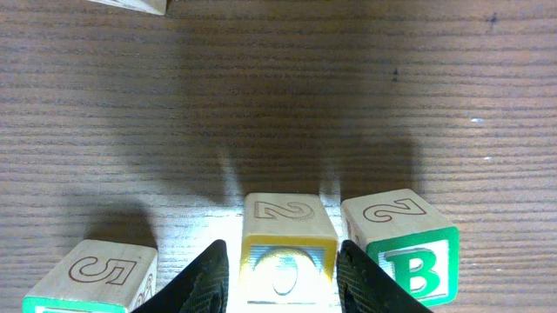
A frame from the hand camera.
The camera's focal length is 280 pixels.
Query: What's the distance between the gripper's fingertips and the cube at (x=403, y=233)? [m]
Result: 0.041 m
